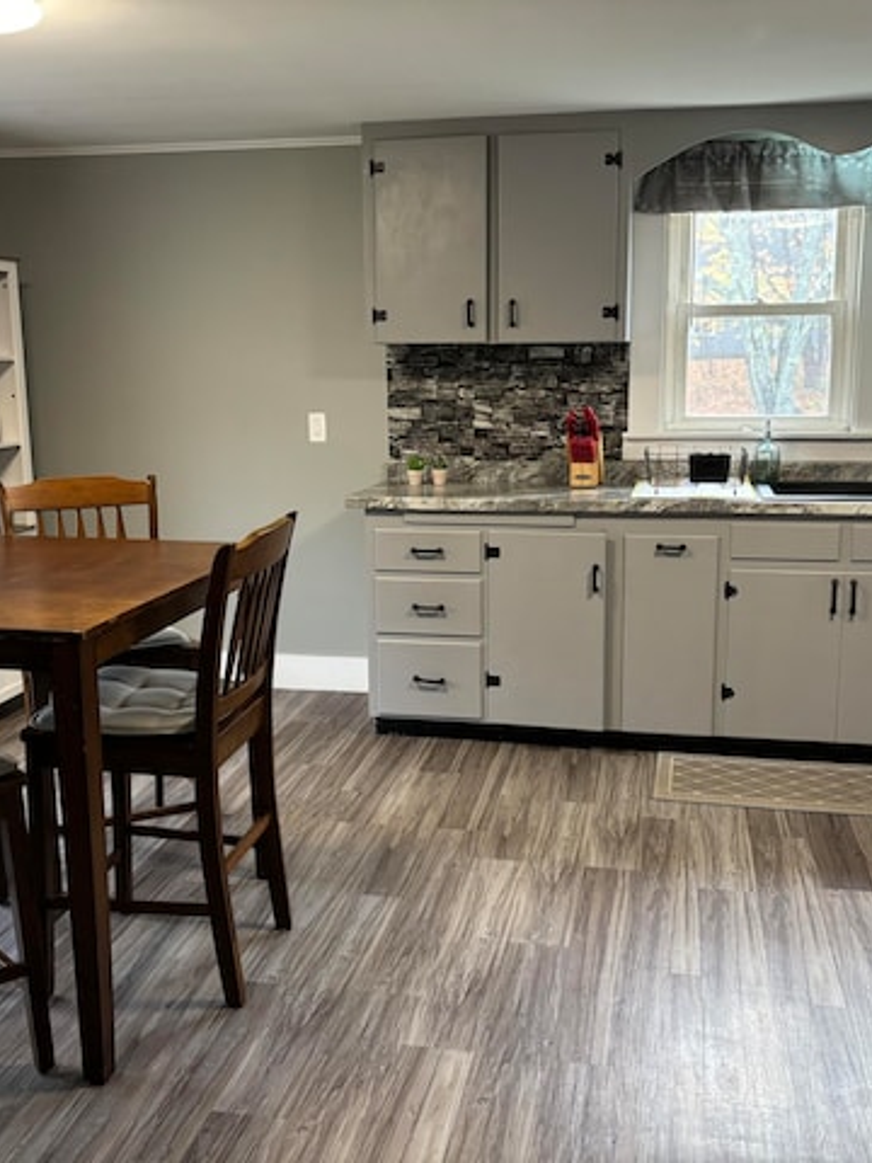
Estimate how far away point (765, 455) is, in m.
3.984
